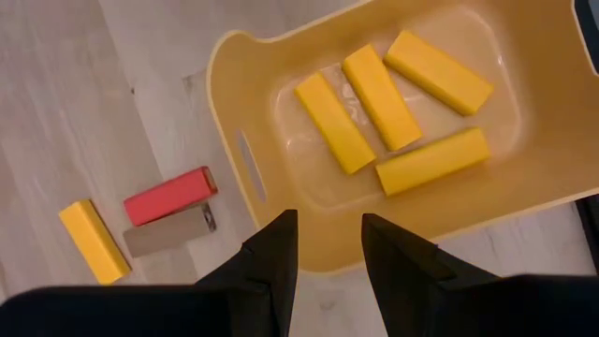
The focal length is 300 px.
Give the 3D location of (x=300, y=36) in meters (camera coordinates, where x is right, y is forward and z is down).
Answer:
(0.000, 0.190, -0.084)

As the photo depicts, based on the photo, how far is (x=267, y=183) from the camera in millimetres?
194

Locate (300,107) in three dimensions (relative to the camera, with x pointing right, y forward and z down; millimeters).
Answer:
(0, 235, -49)

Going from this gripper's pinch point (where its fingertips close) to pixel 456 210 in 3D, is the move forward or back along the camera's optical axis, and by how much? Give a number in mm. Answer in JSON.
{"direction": "forward", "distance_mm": 64}

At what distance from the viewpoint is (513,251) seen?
0.226m

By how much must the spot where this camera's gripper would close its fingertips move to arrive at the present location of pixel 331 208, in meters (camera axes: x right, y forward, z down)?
(0.013, 0.127, 0.011)

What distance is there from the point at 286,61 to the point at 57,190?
237 mm

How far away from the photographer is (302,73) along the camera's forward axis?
9.05 inches

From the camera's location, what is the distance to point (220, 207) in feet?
0.830

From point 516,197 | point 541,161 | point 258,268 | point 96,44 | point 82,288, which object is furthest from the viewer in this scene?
point 96,44

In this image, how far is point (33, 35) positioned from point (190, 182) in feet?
0.633

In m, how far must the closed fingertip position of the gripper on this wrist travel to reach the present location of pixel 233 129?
0.095

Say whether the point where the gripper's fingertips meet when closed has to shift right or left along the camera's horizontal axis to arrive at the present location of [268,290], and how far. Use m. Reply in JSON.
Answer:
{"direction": "left", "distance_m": 0.017}

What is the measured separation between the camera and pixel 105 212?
0.266 meters

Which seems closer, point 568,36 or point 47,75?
point 568,36

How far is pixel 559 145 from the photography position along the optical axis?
0.181 meters

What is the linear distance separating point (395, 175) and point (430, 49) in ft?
0.294

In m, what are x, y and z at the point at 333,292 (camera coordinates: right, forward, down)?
(0.027, 0.246, 0.099)

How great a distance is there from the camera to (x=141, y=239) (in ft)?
0.840

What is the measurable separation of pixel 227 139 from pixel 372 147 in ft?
0.370

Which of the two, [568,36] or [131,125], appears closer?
[568,36]

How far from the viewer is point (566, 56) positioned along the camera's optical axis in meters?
0.169

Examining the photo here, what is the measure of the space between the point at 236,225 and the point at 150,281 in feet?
0.315

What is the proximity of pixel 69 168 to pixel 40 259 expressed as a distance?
9.2cm

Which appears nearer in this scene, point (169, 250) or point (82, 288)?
point (82, 288)

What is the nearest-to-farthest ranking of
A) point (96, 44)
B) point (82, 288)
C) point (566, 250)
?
point (82, 288), point (566, 250), point (96, 44)

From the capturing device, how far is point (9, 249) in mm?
282
